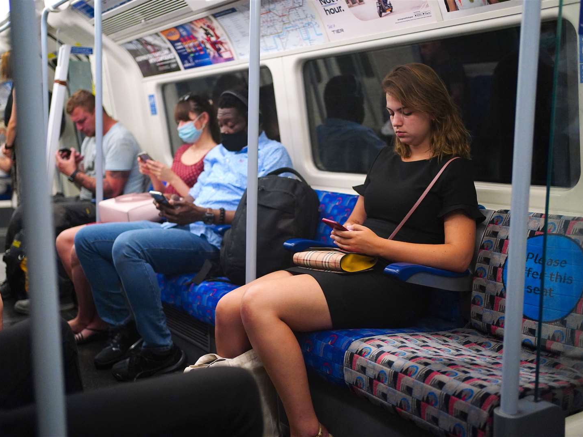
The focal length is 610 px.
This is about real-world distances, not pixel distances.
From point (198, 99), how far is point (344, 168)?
1.17m

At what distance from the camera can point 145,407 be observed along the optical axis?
1.14 meters

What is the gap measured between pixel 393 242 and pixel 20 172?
174 centimetres

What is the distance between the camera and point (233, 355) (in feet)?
8.18

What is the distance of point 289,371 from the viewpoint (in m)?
2.23

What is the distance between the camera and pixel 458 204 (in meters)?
2.36

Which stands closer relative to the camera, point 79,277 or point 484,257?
point 484,257

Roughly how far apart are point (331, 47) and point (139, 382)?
2738mm

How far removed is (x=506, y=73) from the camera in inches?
111

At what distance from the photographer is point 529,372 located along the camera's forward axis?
198 centimetres

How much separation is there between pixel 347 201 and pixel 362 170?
45 cm

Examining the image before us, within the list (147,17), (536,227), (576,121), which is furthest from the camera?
(147,17)

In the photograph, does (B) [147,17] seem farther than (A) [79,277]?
Yes

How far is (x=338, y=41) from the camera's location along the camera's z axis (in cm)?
347

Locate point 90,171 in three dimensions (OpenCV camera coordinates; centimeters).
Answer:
(-169, -40, 509)

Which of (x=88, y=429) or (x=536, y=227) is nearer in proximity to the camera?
(x=88, y=429)

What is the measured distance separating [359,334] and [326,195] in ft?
4.29

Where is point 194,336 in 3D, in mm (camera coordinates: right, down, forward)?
(-574, 699, 3597)

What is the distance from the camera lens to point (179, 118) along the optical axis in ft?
13.9

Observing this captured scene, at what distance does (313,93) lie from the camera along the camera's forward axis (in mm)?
3956

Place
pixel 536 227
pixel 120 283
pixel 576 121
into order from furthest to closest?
1. pixel 120 283
2. pixel 536 227
3. pixel 576 121

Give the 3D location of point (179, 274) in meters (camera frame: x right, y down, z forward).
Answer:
(-0.66, 0.33, 3.56)

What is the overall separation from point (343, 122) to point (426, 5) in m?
1.08
